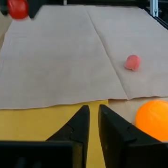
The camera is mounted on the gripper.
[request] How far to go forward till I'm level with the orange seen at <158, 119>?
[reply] 5.6 cm
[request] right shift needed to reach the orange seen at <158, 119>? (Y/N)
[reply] Y
